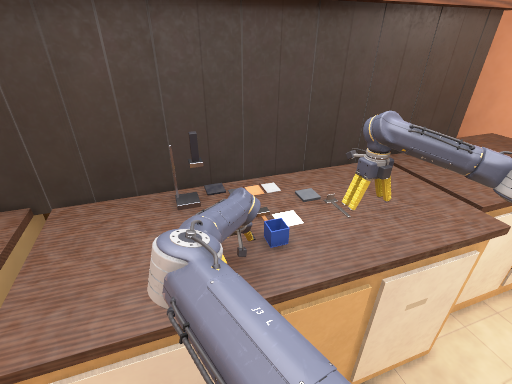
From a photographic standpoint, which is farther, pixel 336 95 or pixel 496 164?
pixel 336 95

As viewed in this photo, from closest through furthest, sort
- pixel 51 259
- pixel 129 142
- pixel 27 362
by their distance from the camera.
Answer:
pixel 27 362 → pixel 51 259 → pixel 129 142

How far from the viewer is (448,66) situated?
160.6 centimetres

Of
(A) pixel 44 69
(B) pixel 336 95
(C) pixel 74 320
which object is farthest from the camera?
(B) pixel 336 95

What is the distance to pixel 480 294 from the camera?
176.5 centimetres

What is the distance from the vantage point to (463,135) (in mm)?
2902

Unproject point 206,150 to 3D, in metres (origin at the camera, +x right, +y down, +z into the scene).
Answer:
(-0.241, -0.202, 1.345)

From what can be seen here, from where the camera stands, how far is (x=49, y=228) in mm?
1070

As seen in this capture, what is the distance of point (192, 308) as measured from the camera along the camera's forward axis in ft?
1.02

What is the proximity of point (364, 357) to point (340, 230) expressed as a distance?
641 mm

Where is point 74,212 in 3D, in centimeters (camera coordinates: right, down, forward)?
(-76.9, 8.7, 116.8)

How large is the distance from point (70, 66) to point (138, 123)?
298mm

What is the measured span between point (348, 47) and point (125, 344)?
1489mm

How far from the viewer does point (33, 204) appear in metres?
1.19

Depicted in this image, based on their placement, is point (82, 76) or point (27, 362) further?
point (82, 76)

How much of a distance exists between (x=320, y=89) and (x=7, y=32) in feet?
4.11

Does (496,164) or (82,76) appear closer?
(496,164)

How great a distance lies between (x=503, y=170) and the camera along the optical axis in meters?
0.65

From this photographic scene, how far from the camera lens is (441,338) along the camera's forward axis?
64.58 inches

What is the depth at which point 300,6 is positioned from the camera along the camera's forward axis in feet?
3.89

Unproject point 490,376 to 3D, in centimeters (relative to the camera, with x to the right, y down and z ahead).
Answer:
(124.0, 97.5, 145.7)

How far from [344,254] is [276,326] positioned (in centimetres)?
74.3

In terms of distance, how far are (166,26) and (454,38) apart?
1.53 metres
